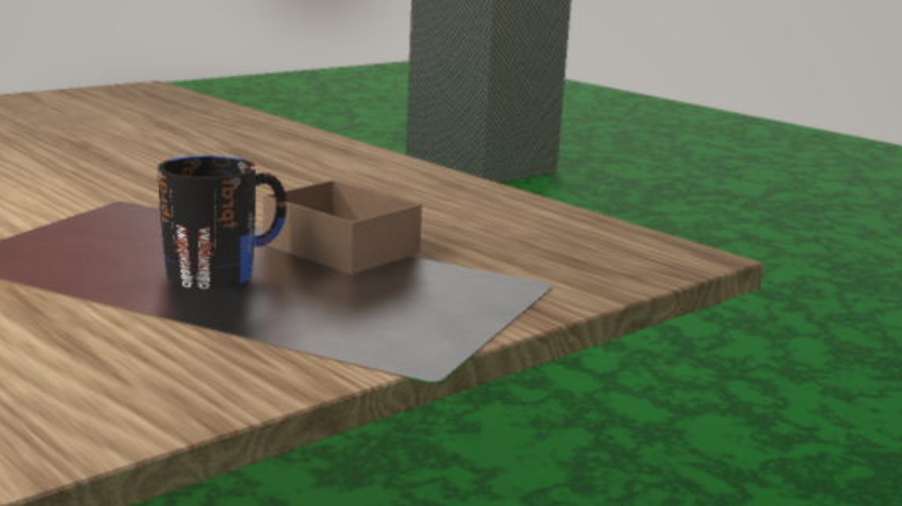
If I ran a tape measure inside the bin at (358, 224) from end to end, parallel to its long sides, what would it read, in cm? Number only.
11.5
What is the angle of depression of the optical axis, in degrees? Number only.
18
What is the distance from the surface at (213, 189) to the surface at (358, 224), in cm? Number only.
13.7
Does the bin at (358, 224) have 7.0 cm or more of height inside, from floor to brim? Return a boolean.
false
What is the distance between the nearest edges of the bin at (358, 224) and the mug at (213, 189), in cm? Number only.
1.7
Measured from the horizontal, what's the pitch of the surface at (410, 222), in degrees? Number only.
90
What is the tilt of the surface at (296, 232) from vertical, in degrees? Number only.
0
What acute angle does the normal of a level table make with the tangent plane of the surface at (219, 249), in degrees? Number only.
3
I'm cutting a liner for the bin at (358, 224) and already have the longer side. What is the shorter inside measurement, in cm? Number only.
8.8
